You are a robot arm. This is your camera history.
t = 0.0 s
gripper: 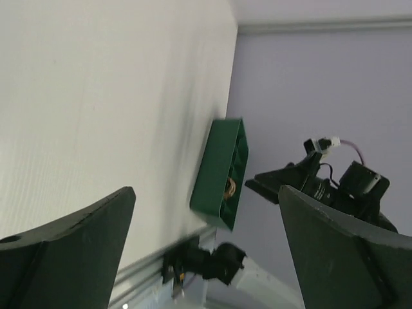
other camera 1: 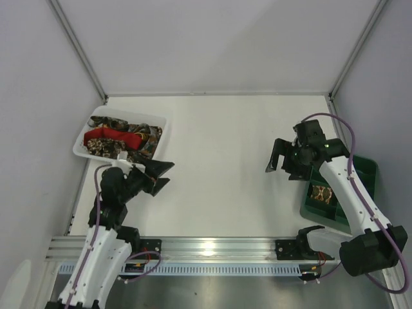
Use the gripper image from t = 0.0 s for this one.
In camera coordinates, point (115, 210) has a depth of 11.9 centimeters.
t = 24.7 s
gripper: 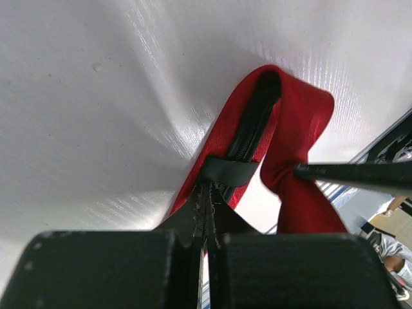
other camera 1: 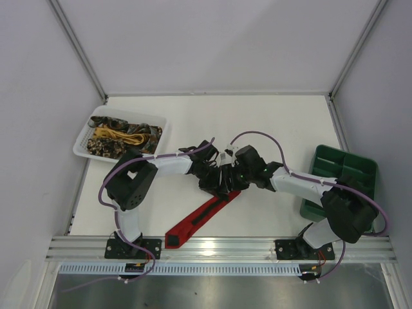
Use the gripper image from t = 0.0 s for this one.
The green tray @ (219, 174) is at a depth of 66.2 centimeters.
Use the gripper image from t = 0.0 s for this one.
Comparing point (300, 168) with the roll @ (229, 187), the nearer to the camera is point (300, 168).
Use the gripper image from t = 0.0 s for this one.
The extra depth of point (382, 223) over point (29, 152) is 21.0 centimeters.
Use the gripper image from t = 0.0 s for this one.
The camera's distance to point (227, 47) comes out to 79.8 centimeters.
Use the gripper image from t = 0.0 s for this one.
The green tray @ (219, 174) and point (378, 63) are 63.1 centimeters apart.
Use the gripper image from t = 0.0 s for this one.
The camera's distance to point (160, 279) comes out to 53.9 centimeters.
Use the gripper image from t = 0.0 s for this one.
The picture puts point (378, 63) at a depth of 79.2 centimeters.
